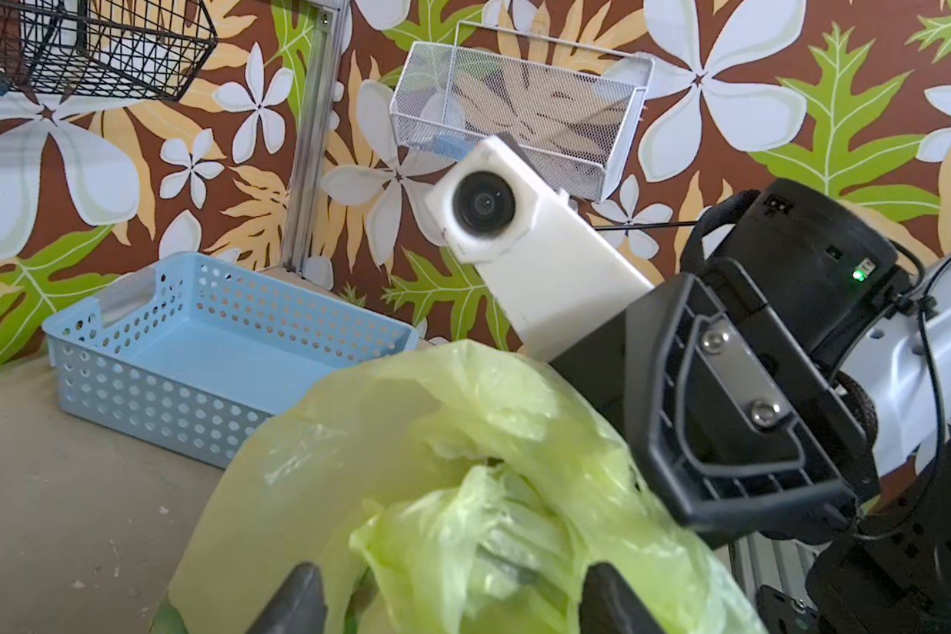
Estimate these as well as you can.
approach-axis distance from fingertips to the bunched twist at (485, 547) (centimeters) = 1.0
